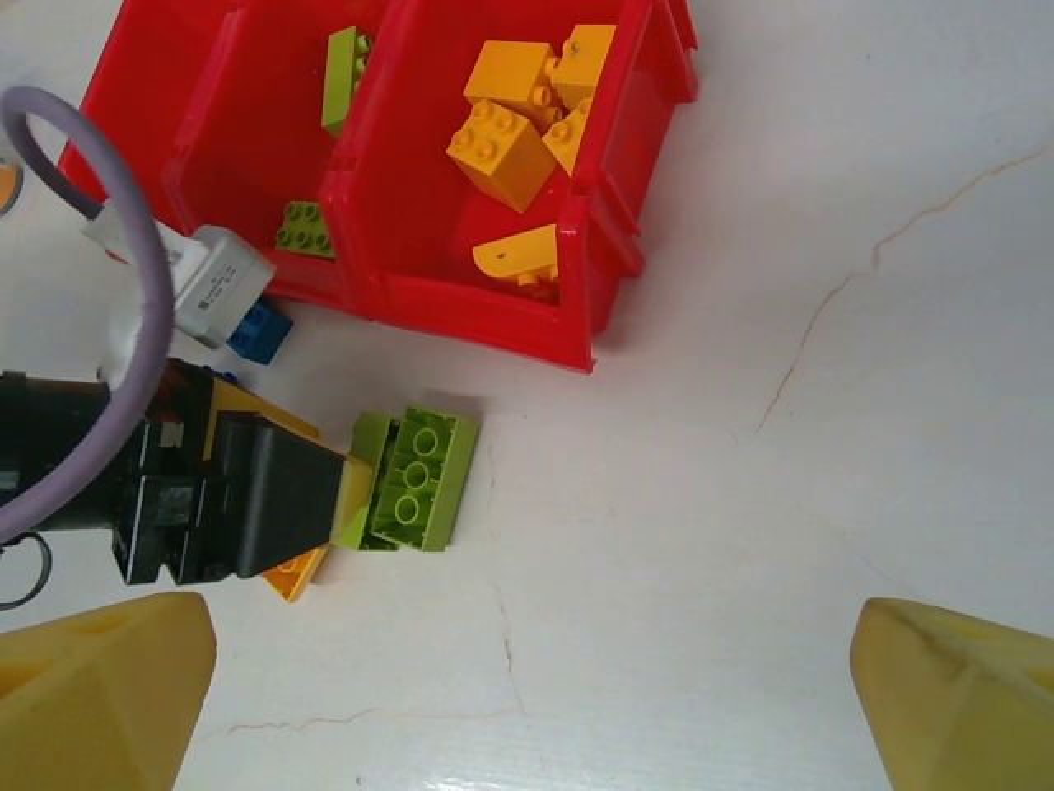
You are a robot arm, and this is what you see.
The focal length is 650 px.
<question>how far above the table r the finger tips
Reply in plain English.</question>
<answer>The tool tip's height over the table is 18.3 centimetres.</answer>
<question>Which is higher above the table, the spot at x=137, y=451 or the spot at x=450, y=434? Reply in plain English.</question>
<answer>The one that's higher is the spot at x=137, y=451.</answer>
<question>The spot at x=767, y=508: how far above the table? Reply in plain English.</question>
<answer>The spot at x=767, y=508 is 0.0 centimetres above the table.</answer>
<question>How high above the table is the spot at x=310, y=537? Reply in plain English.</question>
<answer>Measured up from the table, the spot at x=310, y=537 is at 7.1 centimetres.</answer>
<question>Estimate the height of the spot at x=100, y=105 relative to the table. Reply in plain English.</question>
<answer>Relative to the table, the height of the spot at x=100, y=105 is 7.3 centimetres.</answer>
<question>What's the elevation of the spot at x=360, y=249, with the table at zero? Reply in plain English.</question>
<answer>Measured up from the table, the spot at x=360, y=249 is at 6.2 centimetres.</answer>
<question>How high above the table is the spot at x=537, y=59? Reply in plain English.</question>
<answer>Relative to the table, the height of the spot at x=537, y=59 is 3.5 centimetres.</answer>
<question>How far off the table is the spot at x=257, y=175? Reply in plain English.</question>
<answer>The spot at x=257, y=175 is 4.0 centimetres above the table.</answer>
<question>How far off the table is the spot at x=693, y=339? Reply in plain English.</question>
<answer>Relative to the table, the height of the spot at x=693, y=339 is 0.0 centimetres.</answer>
